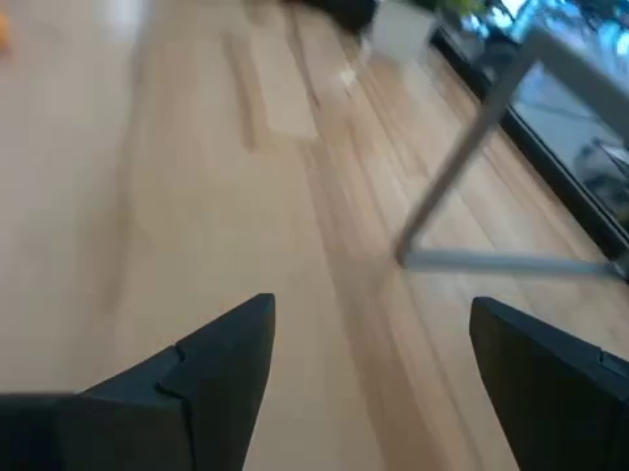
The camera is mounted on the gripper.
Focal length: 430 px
How far does the camera sit from the point at column 506, row 151 (cm)? Reply in plain English.
It's roughly 45.1 cm from the lens.
Which sits further from the lens, the point at column 320, row 244 or the point at column 427, row 62? Reply in plain English.
The point at column 427, row 62 is further.
Is it the point at column 416, row 411 or the point at column 463, row 288 that's closer to the camera? Reply in plain English.
Should be the point at column 416, row 411.
How far away does the point at column 139, row 226 sit from the point where this was shot (cm)? Reply in plain English.
I'd say 23.5 cm.
